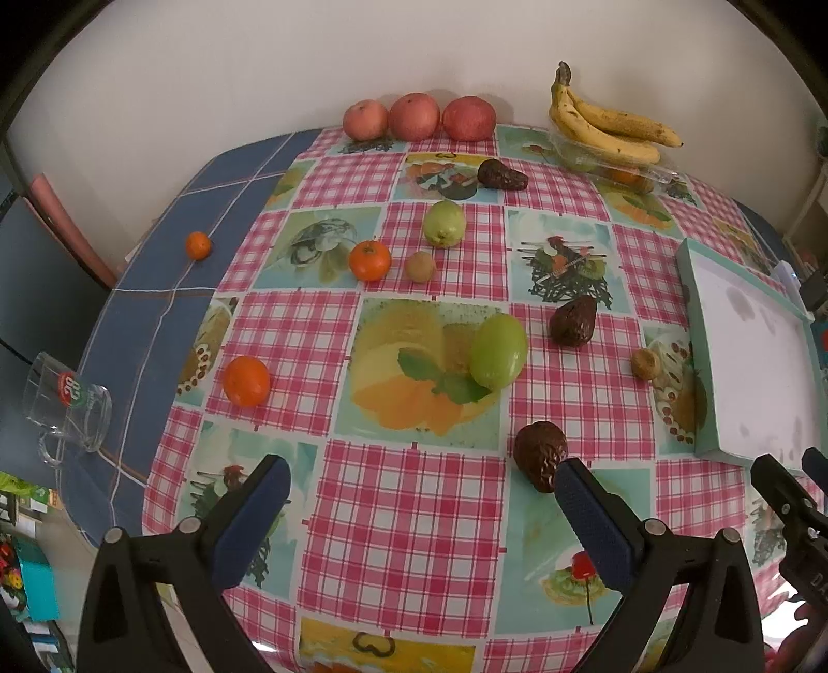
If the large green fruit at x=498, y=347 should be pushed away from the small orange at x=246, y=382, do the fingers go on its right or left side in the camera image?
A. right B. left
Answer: B
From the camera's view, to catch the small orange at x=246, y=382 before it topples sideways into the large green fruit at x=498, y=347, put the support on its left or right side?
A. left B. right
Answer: B
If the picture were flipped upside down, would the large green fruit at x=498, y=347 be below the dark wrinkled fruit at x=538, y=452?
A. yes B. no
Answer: A
